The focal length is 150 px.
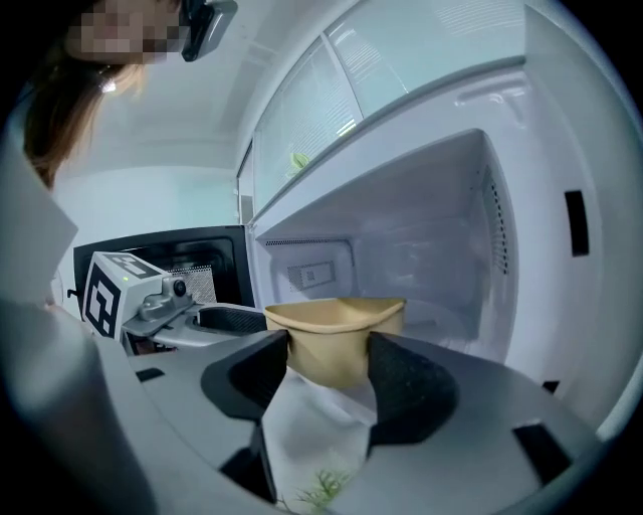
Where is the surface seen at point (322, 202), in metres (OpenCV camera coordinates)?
(-0.002, -0.046, 0.122)

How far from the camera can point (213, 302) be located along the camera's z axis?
8.57 inches

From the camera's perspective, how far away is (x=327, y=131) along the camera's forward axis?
1.638 feet

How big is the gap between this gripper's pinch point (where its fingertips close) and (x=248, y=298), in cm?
17.7

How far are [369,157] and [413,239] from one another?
0.882 feet

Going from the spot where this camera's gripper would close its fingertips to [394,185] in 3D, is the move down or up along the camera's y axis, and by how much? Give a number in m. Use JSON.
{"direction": "up", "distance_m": 0.105}

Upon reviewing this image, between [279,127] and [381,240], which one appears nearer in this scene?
[381,240]

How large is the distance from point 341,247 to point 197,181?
2.309m

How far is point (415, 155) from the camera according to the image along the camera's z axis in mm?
61

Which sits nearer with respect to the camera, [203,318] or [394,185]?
[394,185]

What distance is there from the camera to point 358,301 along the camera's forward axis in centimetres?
16.3

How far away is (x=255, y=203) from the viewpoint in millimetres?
1227

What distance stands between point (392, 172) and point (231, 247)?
24.6 centimetres

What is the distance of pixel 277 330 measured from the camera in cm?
9.4

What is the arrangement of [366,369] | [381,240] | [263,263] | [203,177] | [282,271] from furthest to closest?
[203,177]
[381,240]
[282,271]
[263,263]
[366,369]

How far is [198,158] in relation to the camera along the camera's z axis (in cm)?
155.4

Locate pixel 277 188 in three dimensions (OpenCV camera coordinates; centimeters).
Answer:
(-28.6, -42.4, 86.8)

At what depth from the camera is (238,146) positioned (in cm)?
165.3

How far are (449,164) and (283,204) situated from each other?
0.478ft

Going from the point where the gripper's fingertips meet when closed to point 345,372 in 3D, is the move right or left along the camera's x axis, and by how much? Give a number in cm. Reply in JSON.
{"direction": "right", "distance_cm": 2.1}

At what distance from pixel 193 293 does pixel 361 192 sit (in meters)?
0.282

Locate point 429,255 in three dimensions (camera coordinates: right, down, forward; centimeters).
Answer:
(21.2, -0.3, 27.0)

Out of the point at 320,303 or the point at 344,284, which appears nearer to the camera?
the point at 320,303

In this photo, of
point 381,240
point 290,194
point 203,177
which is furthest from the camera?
point 203,177

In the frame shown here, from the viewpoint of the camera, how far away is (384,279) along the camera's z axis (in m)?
0.354

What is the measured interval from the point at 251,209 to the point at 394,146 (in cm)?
229.4

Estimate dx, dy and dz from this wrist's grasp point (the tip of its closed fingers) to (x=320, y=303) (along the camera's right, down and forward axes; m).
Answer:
(0.003, -0.002, 0.058)
